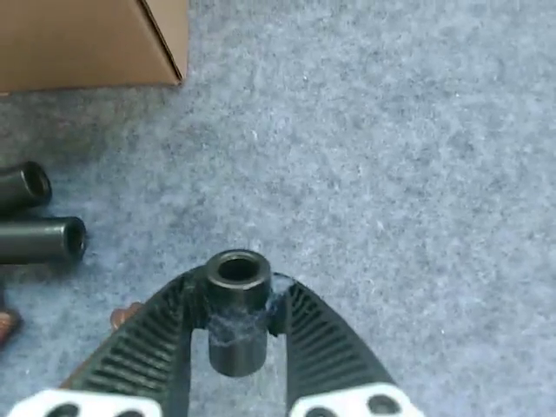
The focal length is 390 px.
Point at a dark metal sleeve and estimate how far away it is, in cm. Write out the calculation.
Pixel: (39, 241)
Endpoints: (41, 219), (43, 262)
Apparent span = √((43 − 41)² + (262 − 219)²) = 43 px
Actual span ≈ 1.6 cm
Distance = focal length × actual span ÷ apparent span = 390 × 1.6 ÷ 43 = 14.5 cm
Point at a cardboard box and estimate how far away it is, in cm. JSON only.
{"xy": [58, 43], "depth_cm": 14.2}
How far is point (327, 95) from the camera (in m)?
0.171
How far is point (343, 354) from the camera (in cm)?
9.0
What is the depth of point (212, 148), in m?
0.168
